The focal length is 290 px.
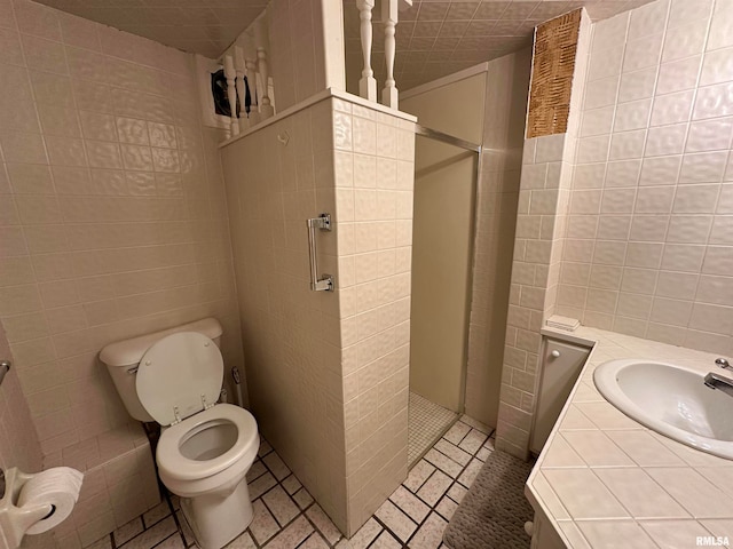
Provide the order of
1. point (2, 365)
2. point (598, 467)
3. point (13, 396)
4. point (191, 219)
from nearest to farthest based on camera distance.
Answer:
1. point (598, 467)
2. point (2, 365)
3. point (13, 396)
4. point (191, 219)

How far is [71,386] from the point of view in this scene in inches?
52.4

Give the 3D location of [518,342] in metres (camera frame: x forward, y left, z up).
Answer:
(1.54, -0.81, -0.36)

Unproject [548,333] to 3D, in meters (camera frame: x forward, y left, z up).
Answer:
(1.43, -0.90, -0.29)

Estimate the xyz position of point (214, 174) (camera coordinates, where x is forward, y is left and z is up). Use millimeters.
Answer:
(1633, 858, 566)

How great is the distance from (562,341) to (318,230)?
128cm

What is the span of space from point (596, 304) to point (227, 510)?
6.37 feet

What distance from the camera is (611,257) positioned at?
52.7 inches

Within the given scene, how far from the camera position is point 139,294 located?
1457 millimetres

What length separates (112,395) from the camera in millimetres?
1445

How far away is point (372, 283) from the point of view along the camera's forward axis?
1151 mm

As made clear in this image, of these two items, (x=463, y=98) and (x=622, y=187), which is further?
(x=463, y=98)

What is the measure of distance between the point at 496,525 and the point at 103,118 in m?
2.52

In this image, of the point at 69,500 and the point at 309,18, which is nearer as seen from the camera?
the point at 69,500

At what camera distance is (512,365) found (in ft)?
5.18

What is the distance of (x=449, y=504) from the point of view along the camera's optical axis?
1405 millimetres

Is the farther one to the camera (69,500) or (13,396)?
(13,396)

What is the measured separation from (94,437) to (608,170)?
272 cm

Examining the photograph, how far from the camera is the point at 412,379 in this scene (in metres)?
2.29

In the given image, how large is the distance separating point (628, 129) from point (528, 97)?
0.43 metres

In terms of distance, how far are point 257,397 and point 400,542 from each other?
3.57ft

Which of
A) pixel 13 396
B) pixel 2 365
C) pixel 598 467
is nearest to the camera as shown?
pixel 598 467

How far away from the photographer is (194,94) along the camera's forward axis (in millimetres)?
1519
